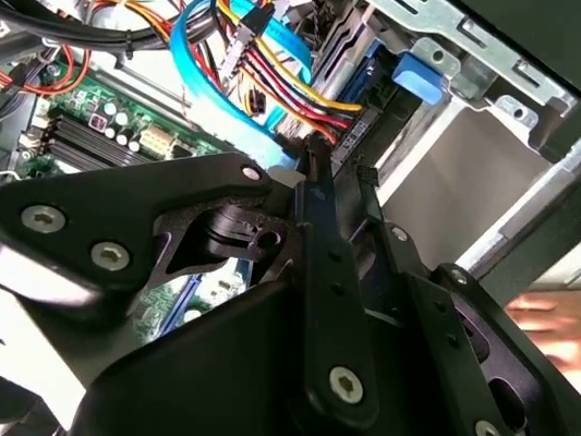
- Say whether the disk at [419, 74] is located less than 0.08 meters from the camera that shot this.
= No
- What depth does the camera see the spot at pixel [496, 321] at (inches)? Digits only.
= 4.2
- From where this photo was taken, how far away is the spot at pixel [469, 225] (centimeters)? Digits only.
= 19.4
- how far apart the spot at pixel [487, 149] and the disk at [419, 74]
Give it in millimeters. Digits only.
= 101
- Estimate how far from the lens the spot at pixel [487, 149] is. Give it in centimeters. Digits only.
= 21.9
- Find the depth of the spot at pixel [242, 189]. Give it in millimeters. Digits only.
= 105
